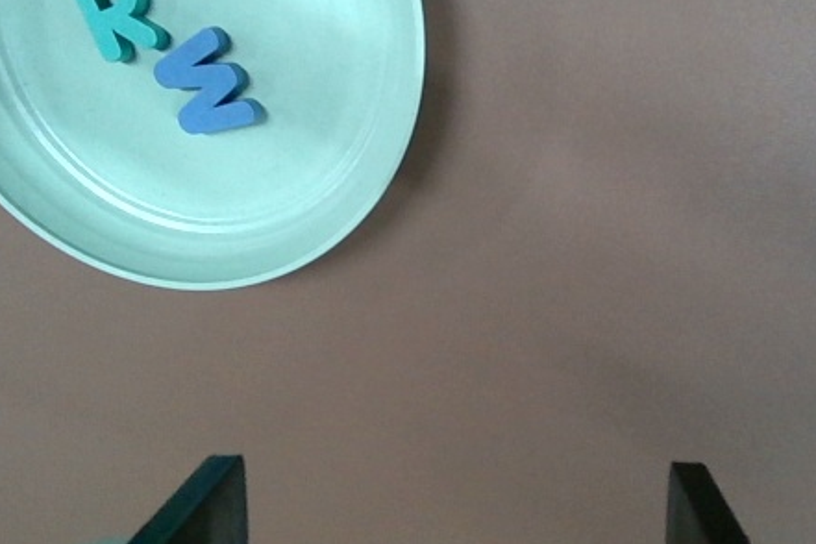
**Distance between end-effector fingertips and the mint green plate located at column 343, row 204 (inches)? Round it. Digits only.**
6

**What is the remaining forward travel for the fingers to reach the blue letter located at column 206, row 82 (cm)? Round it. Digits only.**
12

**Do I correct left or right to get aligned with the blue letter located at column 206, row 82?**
left

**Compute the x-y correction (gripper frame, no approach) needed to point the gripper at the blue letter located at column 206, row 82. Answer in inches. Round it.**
left: 4, up: 4

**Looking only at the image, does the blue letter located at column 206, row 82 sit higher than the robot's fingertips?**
yes

